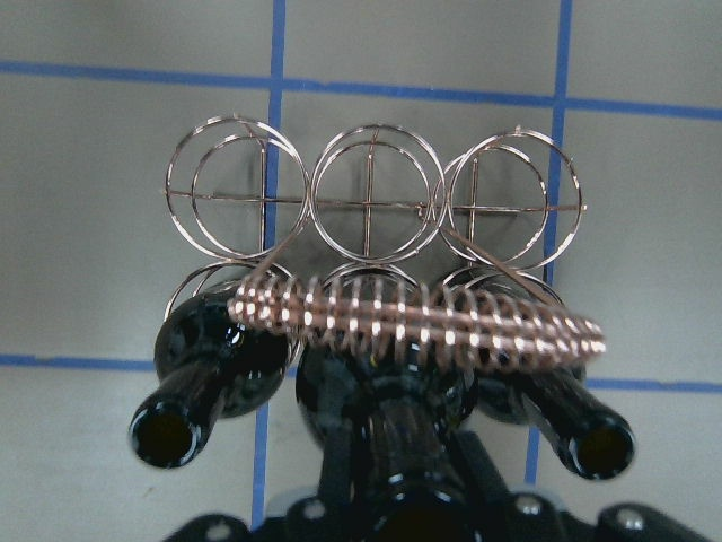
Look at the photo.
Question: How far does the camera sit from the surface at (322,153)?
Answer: It's 42.3 cm away.

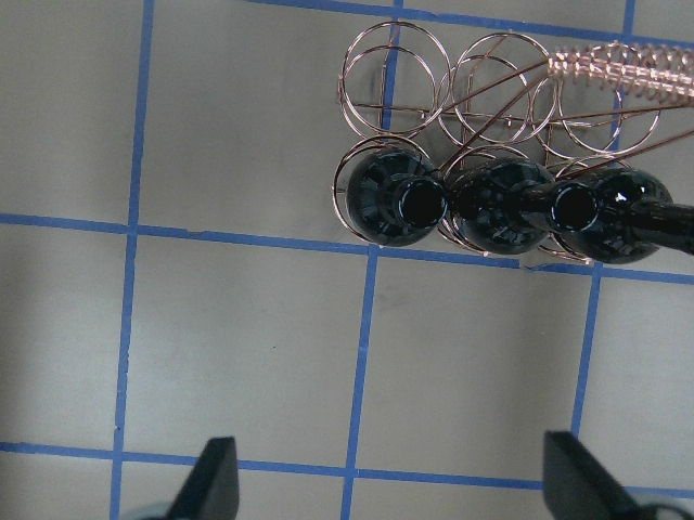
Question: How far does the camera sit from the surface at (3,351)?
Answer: It's 50.9 cm away.

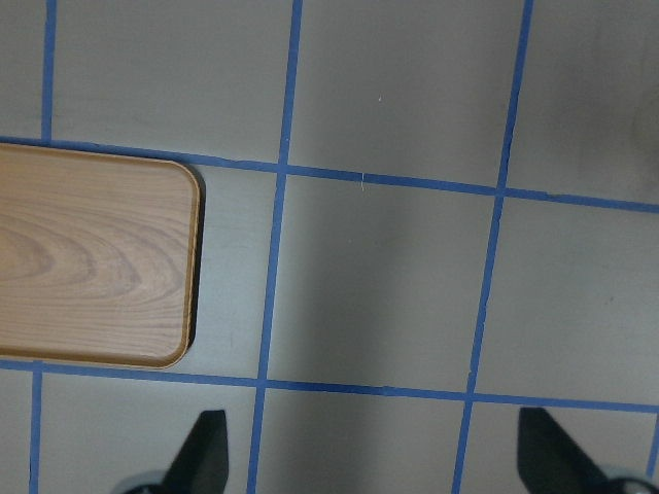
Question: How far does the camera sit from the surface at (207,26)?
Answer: It's 48.4 cm away.

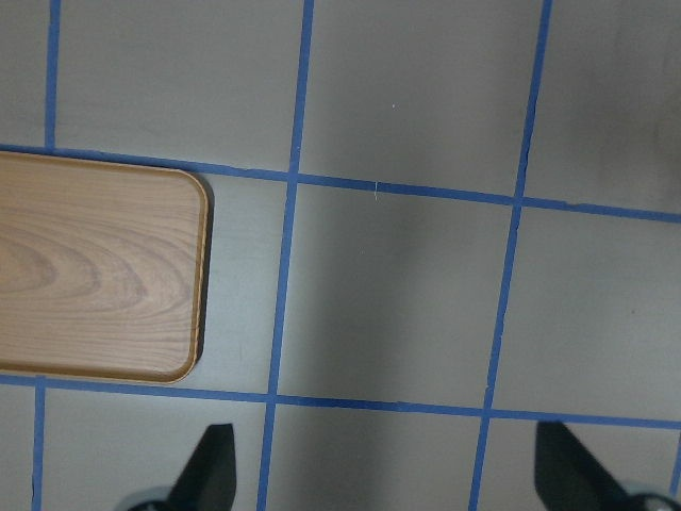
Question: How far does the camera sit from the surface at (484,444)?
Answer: It's 56.0 cm away.

